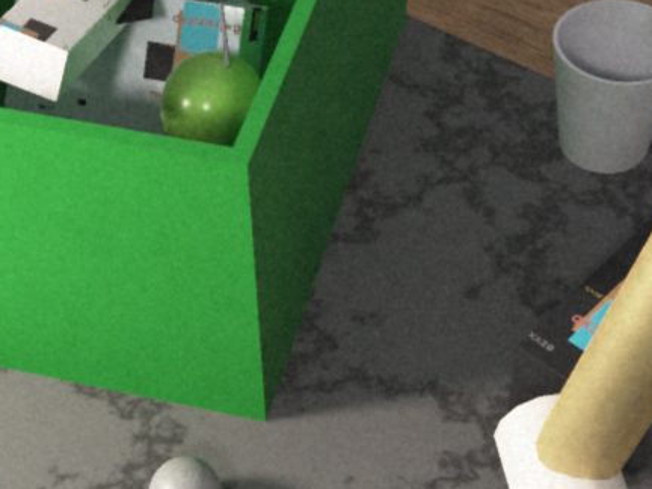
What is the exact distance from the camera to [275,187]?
0.825 m

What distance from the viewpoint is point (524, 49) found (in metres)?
2.564

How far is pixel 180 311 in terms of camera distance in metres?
0.856

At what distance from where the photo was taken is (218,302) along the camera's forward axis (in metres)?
0.841

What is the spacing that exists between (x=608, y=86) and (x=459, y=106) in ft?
0.498

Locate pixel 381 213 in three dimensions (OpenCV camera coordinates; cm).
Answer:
(3.8, -2.1, 103.1)

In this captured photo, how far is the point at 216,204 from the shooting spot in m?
0.780

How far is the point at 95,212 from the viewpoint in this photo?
0.810m

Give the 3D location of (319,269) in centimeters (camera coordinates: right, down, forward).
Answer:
(-0.5, 1.7, 99.8)

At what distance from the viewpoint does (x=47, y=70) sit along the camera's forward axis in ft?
2.917

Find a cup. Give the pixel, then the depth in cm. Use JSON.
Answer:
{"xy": [615, 52], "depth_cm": 105.8}

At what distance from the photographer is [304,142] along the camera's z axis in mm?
878

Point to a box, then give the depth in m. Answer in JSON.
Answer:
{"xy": [65, 26], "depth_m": 0.904}
